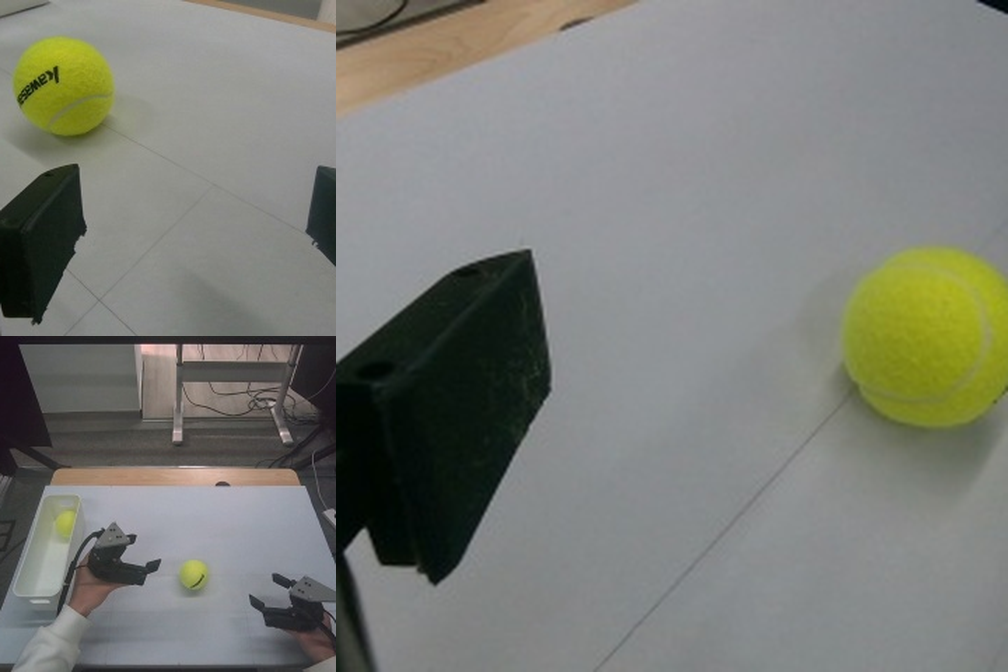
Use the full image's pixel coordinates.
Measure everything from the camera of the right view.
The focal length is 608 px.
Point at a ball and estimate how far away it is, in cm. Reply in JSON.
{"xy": [930, 337], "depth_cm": 19.6}
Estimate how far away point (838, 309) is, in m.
0.268
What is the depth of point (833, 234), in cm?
29.9
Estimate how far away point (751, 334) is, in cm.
25.4
